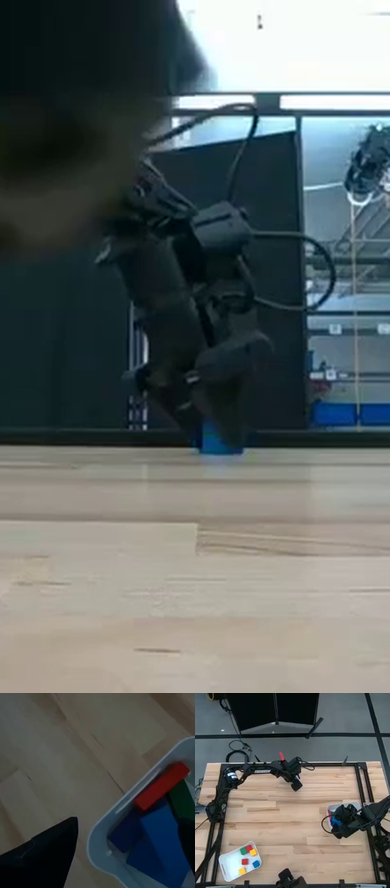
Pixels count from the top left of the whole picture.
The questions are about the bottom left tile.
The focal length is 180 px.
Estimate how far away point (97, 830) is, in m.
0.146
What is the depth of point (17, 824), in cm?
22.5
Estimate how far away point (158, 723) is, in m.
0.236
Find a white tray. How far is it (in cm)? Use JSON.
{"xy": [99, 825], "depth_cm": 14.1}
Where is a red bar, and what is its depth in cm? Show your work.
Location: (161, 785)
Edge pixels: (138, 806), (184, 765)
Span in pixels = √((184 − 138)² + (806 − 765)²) = 62 px
True span ≈ 6.2 cm
Distance from the camera = focal length × true span ÷ span in pixels = 180 × 6.2 ÷ 62 = 18.0 cm
